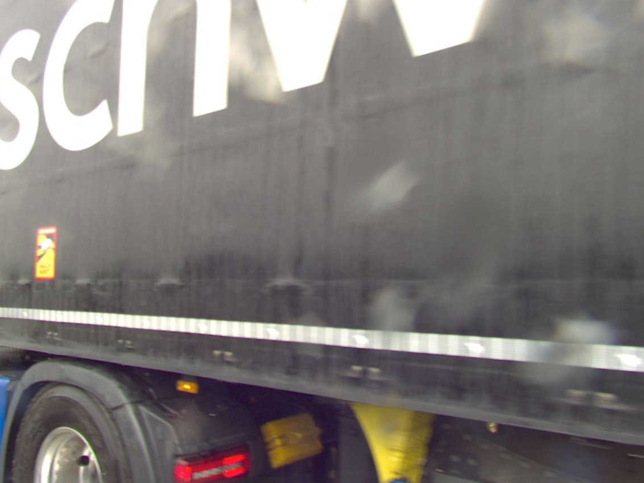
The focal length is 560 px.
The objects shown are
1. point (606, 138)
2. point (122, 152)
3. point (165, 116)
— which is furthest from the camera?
point (122, 152)

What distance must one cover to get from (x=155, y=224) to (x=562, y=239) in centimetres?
136

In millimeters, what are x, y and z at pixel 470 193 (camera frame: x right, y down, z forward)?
(370, -116, 1507)

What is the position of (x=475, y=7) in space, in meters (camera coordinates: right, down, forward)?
(0.38, -0.58, 1.54)

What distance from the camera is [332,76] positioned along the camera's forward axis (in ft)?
5.83

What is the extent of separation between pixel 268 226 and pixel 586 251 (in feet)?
2.96

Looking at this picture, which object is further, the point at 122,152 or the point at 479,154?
the point at 122,152

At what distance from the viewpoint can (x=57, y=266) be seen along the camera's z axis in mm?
2541

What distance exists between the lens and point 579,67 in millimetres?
1393

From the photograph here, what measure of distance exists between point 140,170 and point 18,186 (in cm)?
95

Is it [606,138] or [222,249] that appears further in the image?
[222,249]

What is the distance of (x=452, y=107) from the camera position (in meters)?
1.54

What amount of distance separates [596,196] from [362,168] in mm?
604

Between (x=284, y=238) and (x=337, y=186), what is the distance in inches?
10.5

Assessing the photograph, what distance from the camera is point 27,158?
2.69 m

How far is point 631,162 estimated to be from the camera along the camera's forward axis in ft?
4.36

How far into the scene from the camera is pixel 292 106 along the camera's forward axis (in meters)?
1.83

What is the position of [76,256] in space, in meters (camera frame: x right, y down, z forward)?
(-1.11, 0.06, 2.44)

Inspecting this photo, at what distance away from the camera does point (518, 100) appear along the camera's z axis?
1.40 m

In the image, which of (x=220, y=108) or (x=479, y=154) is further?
(x=220, y=108)

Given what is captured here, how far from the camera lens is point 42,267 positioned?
2553 millimetres

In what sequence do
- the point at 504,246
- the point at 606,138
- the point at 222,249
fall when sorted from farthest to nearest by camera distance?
1. the point at 222,249
2. the point at 504,246
3. the point at 606,138

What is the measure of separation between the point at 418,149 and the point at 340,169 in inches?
10.2
